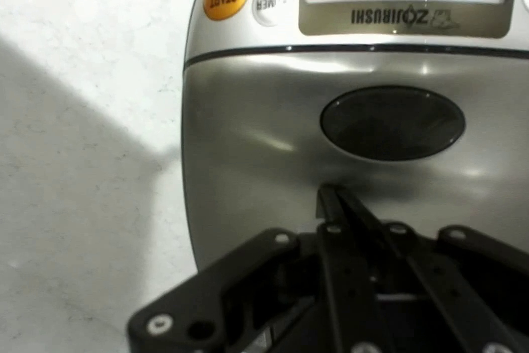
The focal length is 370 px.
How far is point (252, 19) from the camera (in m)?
0.159
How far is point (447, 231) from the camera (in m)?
0.123
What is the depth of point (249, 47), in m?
0.160
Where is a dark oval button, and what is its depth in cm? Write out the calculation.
Pixel: (393, 123)
Edge pixels: (320, 123), (465, 123)
Span in the image = 465 - 320 = 145 px
Actual span ≈ 6.2 cm
Distance = focal length × actual span / span in the image = 370 × 6.2 / 145 = 15.8 cm
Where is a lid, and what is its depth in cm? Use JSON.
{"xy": [249, 182], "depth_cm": 19.4}
